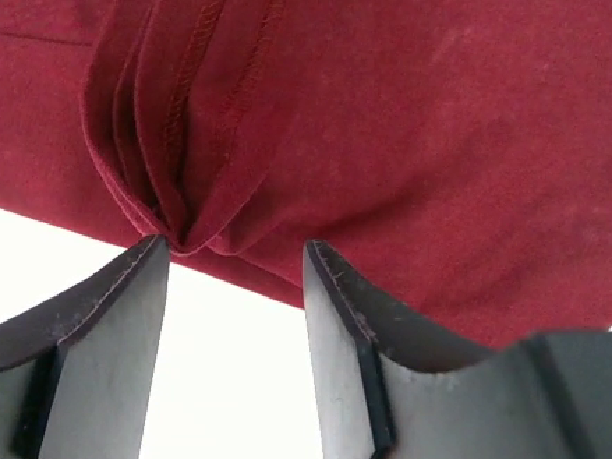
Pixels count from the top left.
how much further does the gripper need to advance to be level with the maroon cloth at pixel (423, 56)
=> 2.4 inches in the pointing direction.
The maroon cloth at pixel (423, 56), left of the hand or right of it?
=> Looks like right.
